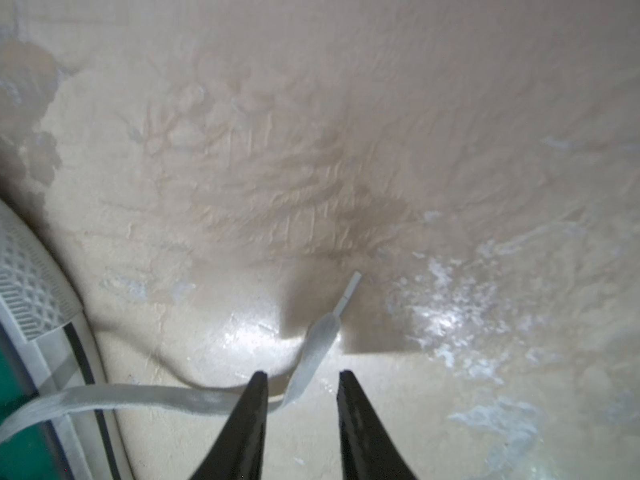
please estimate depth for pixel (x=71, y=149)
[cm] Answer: 9.6 centimeters.
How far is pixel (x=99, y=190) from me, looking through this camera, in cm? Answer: 9.9 centimeters.
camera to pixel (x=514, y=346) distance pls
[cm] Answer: 10.1 centimeters.
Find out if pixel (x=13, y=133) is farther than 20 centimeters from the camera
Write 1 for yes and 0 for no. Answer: 0
